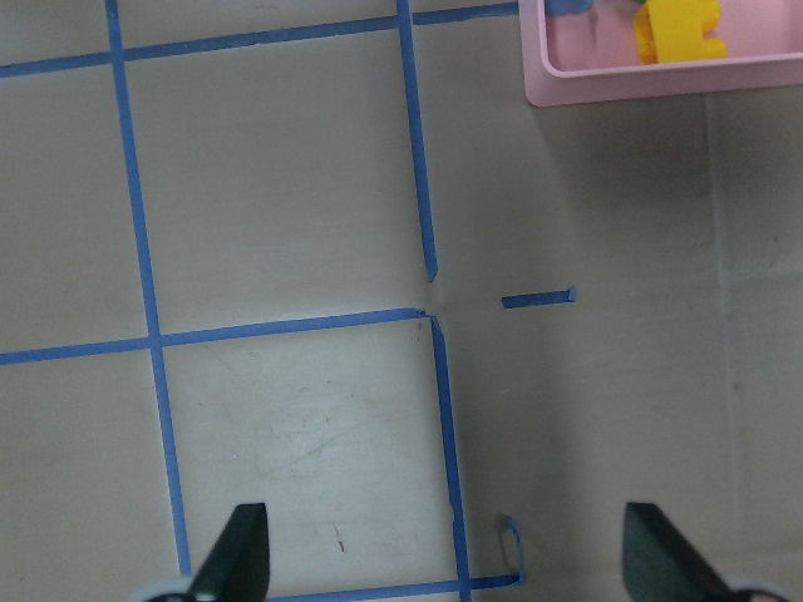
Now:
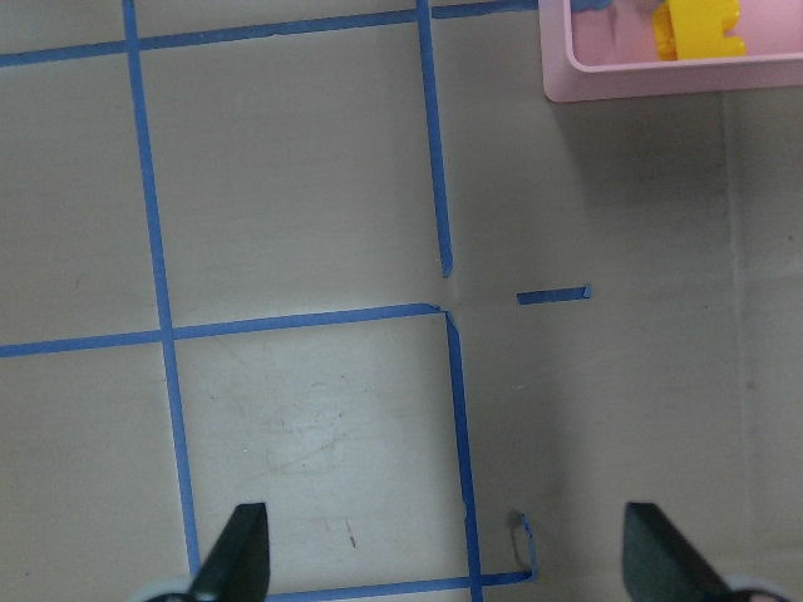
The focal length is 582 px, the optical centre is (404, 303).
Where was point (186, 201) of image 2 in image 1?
[172, 209]
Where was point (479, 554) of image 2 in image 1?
[468, 558]
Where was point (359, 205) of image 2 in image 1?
[343, 211]
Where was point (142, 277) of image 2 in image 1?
[130, 286]
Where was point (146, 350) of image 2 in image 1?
[134, 357]
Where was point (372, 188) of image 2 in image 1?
[356, 194]
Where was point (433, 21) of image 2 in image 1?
[414, 28]
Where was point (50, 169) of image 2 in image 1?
[38, 180]
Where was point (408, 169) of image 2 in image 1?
[392, 175]
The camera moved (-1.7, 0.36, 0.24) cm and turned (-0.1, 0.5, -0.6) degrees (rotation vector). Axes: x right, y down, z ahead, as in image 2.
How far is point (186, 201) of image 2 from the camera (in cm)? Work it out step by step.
In image 1: (172, 209)
Lens distortion: small
Corrected for the turn = (172, 209) rotated by (0.1, -0.5, 0.6) degrees = (167, 205)
Disparity in x = 167 − 186 = -19 px
Pixels from centre = 167 − 404 = -237 px
Depth = (focal length × move right − pixels from centre × move ahead) / disparity = (582 × (-1.7) − (-237) × 0.24) / (-19) = (-989.4 − (-56.88)) / (-19) = -932.52 / (-19) = 49.1 cm
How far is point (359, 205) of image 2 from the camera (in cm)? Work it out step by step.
In image 1: (343, 211)
Lens distortion: small
Corrected for the turn = (343, 211) rotated by (0.1, -0.5, 0.6) degrees = (339, 209)
Disparity in x = 339 − 359 = -20 px
Pixels from centre = 339 − 404 = -65 px
Depth = (focal length × move right − pixels from centre × move ahead) / disparity = (582 × (-1.7) − (-65) × 0.24) / (-20) = (-989.4 − (-15.6)) / (-20) = -973.8 / (-20) = 48.7 cm
